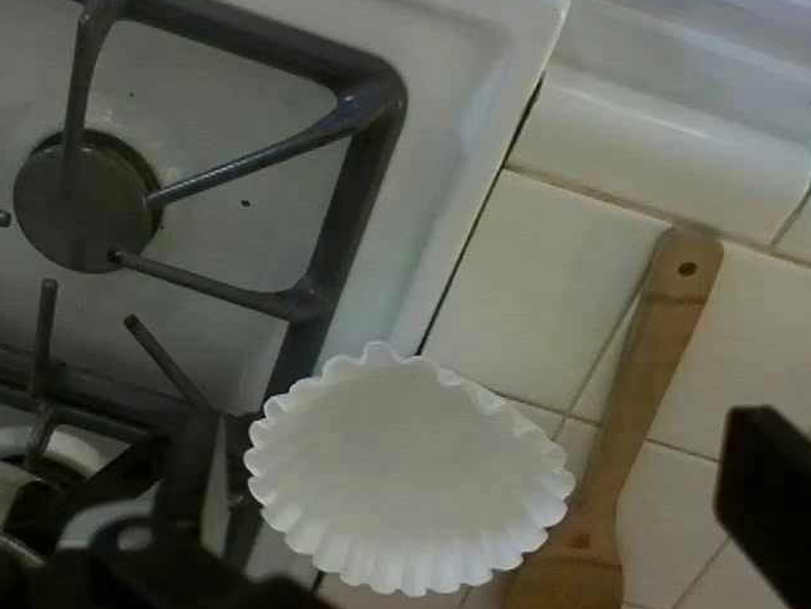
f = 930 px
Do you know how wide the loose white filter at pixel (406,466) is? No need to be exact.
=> It measures about 15 centimeters.
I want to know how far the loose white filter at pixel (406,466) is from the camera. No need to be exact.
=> 49 centimeters.
